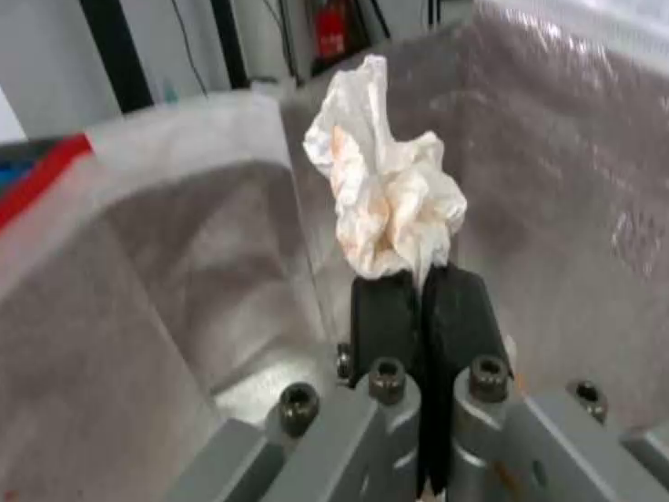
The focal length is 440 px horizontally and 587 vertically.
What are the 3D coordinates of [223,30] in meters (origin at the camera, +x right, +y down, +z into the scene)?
(-0.307, -0.463, 1.278)

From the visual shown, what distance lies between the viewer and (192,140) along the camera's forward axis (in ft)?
0.752

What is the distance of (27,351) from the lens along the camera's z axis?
0.677 ft

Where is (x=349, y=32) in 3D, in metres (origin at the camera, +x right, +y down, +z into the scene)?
(0.096, -1.011, 2.756)

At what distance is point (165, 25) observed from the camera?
1.043m

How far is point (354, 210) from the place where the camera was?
0.399 ft

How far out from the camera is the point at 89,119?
81.2cm

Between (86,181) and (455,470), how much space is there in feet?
0.624

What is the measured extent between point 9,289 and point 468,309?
186 mm

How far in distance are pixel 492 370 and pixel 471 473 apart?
17 millimetres

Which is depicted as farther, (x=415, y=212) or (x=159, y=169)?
(x=159, y=169)

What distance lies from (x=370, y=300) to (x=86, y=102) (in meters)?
0.841

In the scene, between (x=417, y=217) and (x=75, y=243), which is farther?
(x=75, y=243)

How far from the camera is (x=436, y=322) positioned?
107mm

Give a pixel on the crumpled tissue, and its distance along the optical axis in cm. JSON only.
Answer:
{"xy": [386, 200], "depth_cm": 12.5}

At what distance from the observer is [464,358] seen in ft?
0.321

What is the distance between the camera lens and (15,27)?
672 mm

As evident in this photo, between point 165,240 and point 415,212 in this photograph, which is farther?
point 165,240
